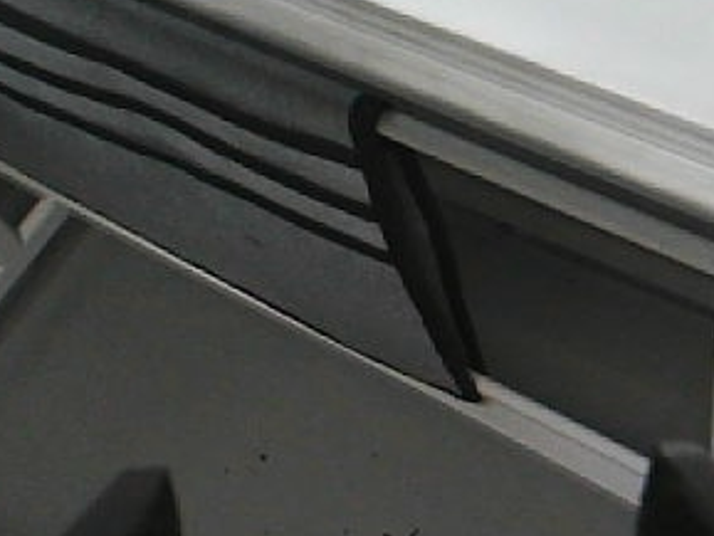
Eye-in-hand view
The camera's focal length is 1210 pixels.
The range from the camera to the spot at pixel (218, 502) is 113.7 cm.
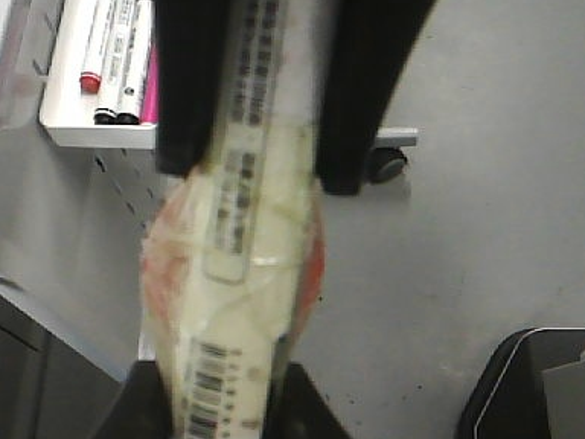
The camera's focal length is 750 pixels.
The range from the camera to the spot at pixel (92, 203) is 56.5 cm.
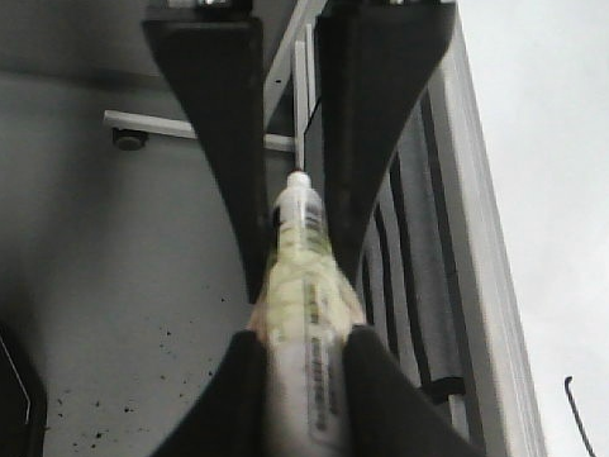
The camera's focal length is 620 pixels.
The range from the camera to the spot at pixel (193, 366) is 106.8 cm.
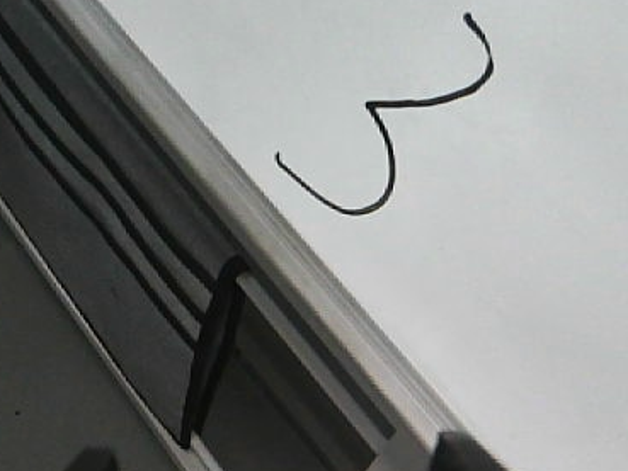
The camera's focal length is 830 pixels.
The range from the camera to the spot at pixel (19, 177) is 73.3 cm.
